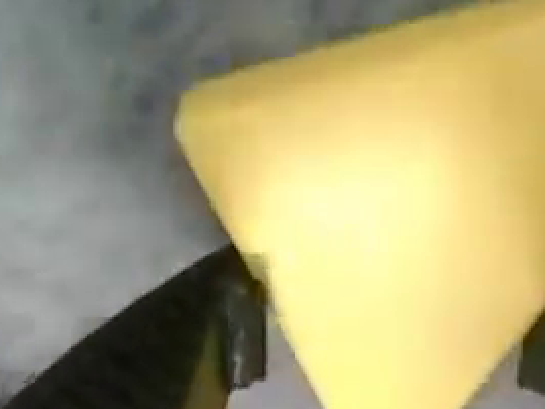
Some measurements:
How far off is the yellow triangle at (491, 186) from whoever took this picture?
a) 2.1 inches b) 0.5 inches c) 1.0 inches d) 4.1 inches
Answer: d
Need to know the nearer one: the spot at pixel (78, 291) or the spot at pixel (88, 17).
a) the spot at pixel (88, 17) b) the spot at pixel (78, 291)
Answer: a
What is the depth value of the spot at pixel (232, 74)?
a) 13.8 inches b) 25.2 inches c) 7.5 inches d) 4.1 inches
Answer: d
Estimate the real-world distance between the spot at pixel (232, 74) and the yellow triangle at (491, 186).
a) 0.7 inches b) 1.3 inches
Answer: b
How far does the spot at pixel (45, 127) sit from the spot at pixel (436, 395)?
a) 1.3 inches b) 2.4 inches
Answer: b
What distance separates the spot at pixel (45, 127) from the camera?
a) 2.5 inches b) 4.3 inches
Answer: b
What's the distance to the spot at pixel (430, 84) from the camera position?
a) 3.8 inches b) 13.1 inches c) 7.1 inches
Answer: a
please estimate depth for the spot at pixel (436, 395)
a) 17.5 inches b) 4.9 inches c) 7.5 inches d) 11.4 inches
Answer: b
